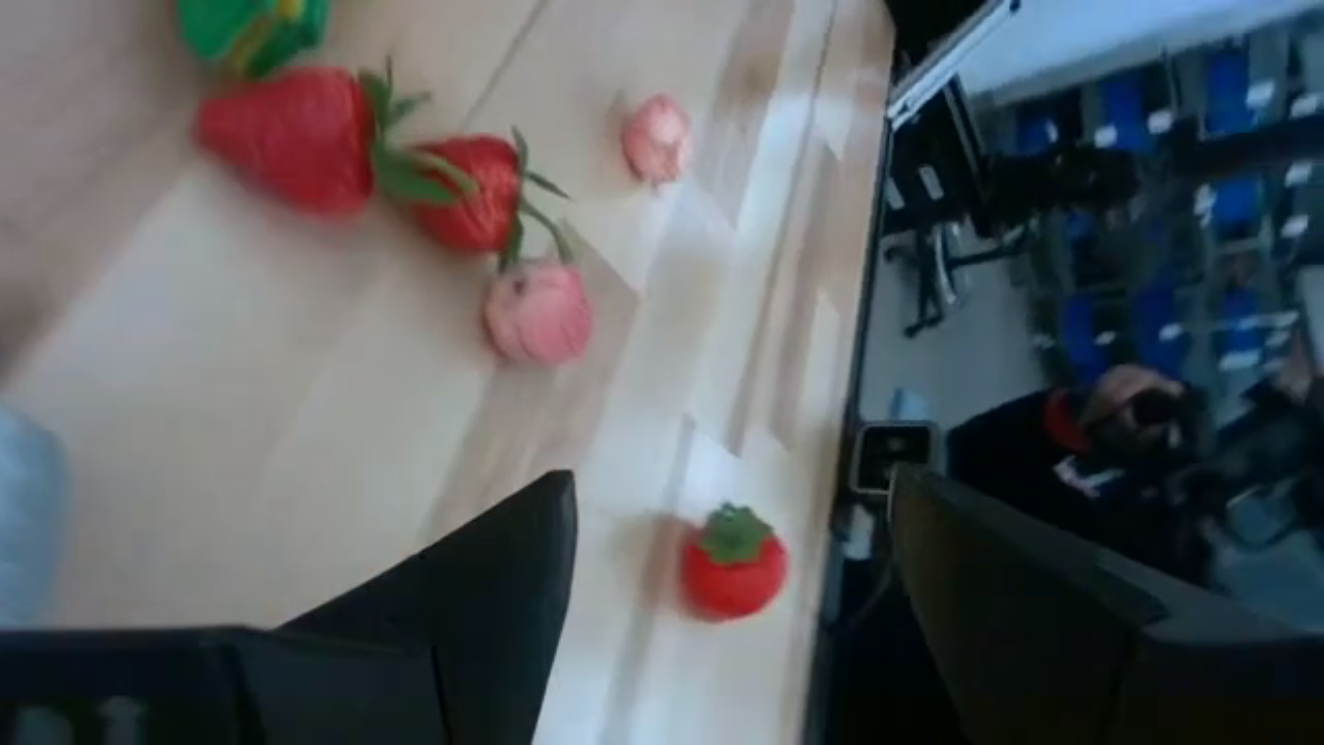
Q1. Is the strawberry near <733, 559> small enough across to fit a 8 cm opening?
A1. Yes

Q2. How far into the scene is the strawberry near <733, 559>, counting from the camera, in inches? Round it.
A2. 10 in

